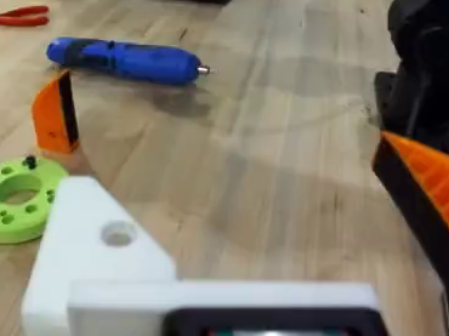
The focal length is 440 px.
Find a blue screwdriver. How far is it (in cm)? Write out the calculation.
Location: (166, 64)
Endpoints: (46, 53), (210, 69)
Size in pixels = sqrt((210 - 46)^2 + (69 - 53)^2) = 165 px
True size: about 21.8 cm
Depth = focal length * true size / size in pixels = 440 * 21.8 / 165 = 58.1 cm
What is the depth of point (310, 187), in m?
0.409
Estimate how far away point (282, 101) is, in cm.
53.1
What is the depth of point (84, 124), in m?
0.490
